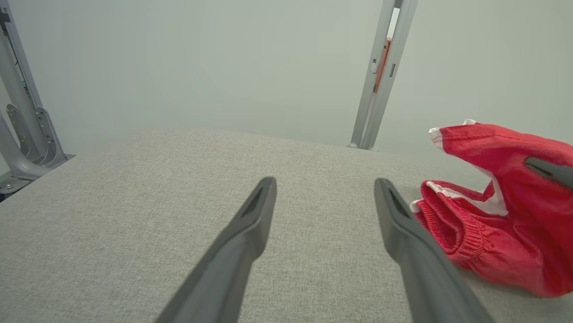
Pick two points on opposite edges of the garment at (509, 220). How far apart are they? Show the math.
True span ~ 14.0 cm
Edges: (494, 282), (531, 135)
Apparent span = sqrt((531 - 494)**2 + (282 - 135)**2) = 152 px
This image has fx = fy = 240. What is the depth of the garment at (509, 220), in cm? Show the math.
Distance = focal length * true span / apparent span = 240 * 14.0 / 152 = 22.1 cm
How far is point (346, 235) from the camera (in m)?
0.266
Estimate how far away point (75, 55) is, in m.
0.651
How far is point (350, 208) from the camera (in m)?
0.304
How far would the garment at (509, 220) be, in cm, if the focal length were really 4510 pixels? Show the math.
Distance = focal length * true span / apparent span = 4510 * 14.0 / 152 = 415.4 cm
